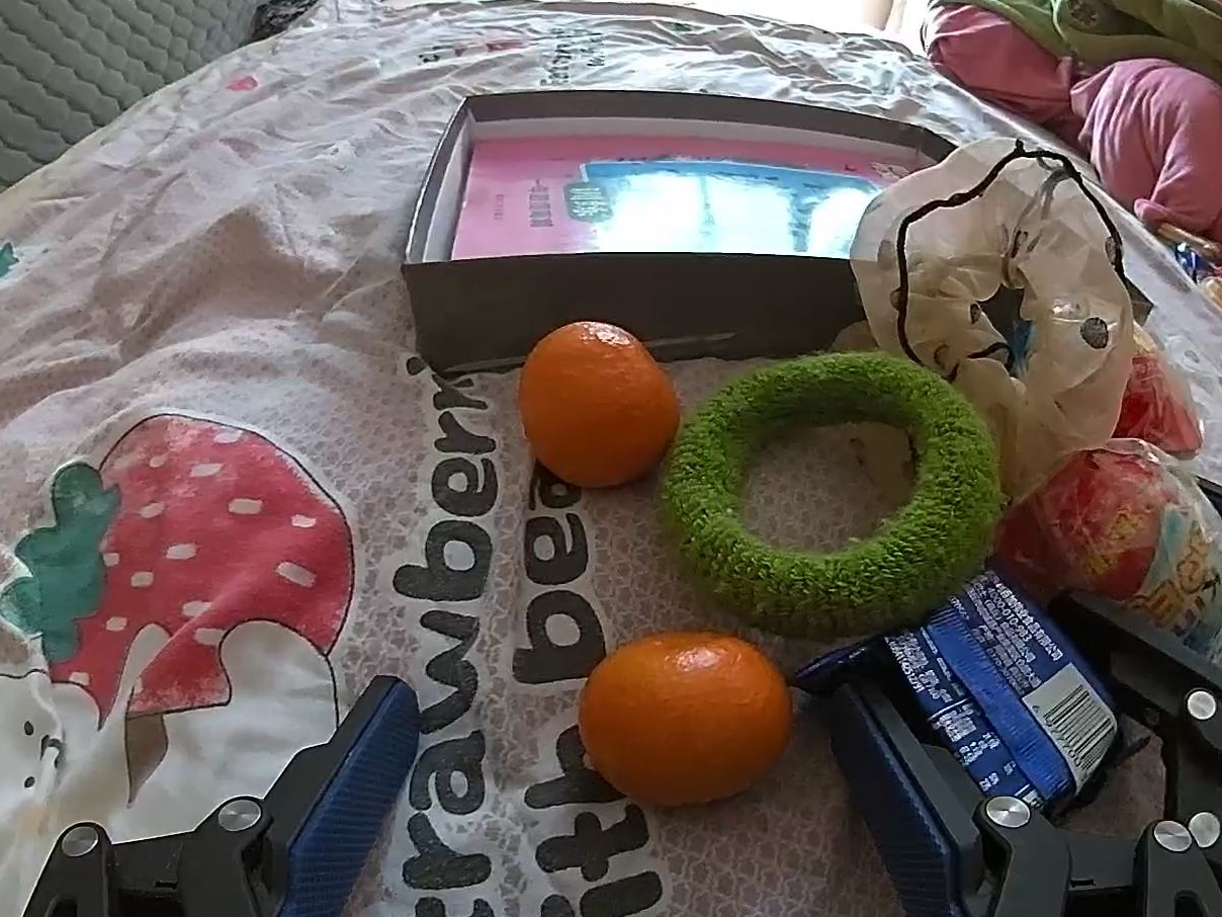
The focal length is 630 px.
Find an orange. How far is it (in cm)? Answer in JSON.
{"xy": [682, 716], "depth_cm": 9.9}
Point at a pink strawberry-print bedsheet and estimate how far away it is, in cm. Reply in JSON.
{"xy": [160, 483], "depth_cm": 12.8}
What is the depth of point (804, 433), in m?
0.16
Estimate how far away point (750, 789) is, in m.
0.11
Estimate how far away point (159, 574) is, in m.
0.12
